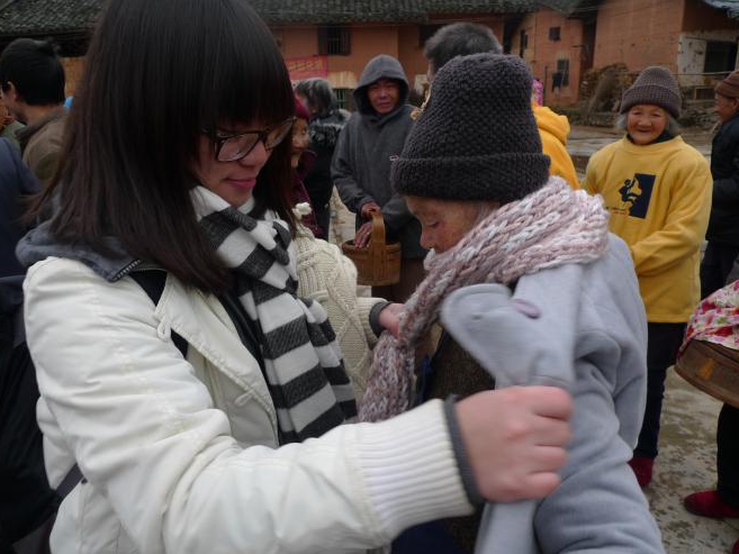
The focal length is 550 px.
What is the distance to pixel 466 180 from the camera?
1.02 meters

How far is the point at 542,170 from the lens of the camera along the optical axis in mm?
1045

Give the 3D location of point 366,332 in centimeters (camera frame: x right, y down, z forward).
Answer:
(-1, 15, 147)

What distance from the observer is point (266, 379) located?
42.3 inches

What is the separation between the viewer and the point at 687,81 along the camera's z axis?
19.7 m

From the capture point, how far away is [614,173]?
110 inches

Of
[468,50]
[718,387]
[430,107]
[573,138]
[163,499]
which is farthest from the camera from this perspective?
[573,138]

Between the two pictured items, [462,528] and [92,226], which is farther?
[462,528]

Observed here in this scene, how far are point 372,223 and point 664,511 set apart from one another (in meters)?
2.06

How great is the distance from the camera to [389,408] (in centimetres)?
116

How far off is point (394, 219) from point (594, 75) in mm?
24109

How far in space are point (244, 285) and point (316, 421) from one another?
316 millimetres

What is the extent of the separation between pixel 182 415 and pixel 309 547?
24 centimetres

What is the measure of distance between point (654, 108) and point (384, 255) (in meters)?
1.59

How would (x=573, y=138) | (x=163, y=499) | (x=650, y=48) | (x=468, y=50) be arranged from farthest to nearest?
(x=650, y=48) → (x=573, y=138) → (x=468, y=50) → (x=163, y=499)

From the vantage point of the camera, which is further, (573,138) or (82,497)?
(573,138)

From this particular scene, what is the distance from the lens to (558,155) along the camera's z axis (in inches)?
93.1

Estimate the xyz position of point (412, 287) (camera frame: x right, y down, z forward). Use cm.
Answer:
(28, 7, 365)

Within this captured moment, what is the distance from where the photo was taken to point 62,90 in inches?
124

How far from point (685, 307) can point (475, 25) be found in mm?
1648

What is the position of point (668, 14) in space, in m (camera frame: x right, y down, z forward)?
(11.09, -9.76, 20.54)

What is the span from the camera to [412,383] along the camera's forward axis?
1.16m

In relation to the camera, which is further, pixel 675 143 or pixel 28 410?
pixel 675 143
